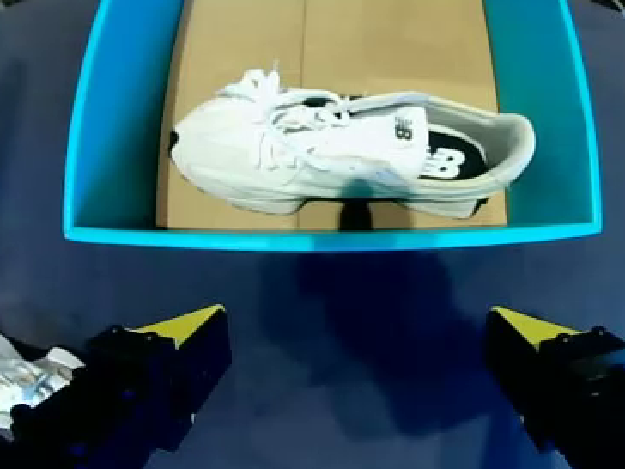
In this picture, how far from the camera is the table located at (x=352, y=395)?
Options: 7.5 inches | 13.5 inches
13.5 inches

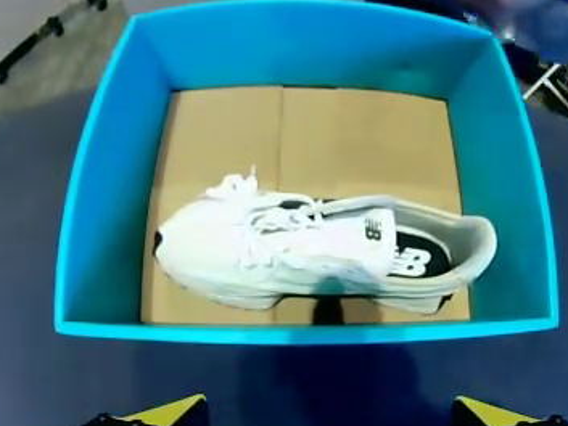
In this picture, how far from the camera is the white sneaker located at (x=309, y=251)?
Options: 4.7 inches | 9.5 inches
9.5 inches

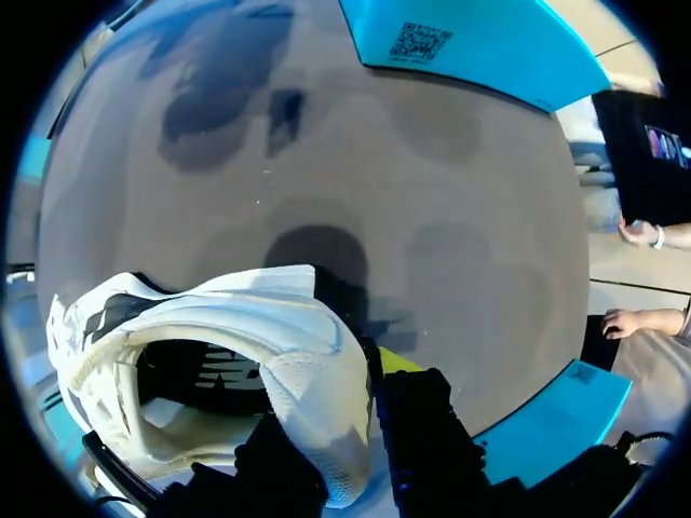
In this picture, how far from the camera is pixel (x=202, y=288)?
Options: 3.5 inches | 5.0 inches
5.0 inches

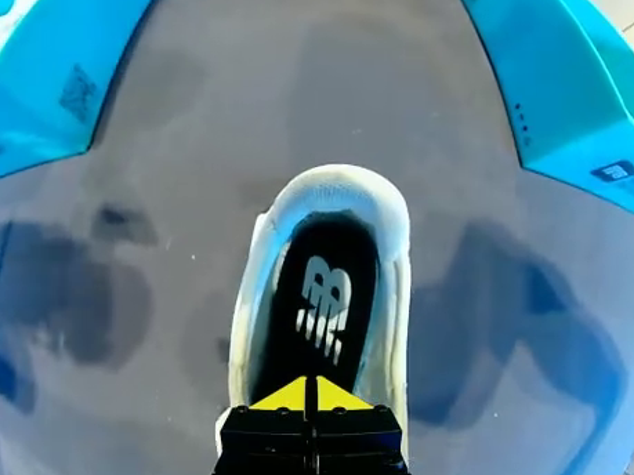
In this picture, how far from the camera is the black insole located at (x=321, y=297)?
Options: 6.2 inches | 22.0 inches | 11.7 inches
6.2 inches

